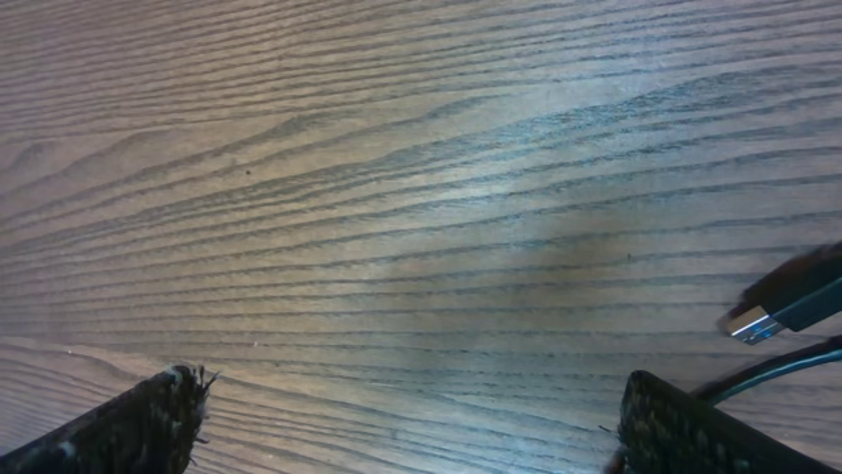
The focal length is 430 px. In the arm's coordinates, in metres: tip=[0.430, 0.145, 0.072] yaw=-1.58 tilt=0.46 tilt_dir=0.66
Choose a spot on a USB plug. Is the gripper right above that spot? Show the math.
USB plug: pixel (774, 310)
Spot straight below the gripper: (476, 309)
Gap right in the image ≈ 0.094 m
Gap up in the image ≈ 0.010 m
Image right, in the arm's axes = (cos(yaw), sin(yaw)) = (cos(-1.58), sin(-1.58)) = (-0.009, -1.000)
Image up, in the arm's axes = (-sin(yaw), cos(yaw)) = (1.000, -0.009)
Move = gap right * image right + gap up * image up = 0.094 * (-0.009, -1.000) + 0.010 * (1.000, -0.009) = (0.009, -0.094) m
Goal = tip + move = (0.430, 0.145) + (0.009, -0.094) = (0.439, 0.051) m
Distance to move = sqrt(0.009^2 + (-0.094)^2) = 0.094 m
Lined up (within 0.02 m)? 0.094 >= 0.02, so no
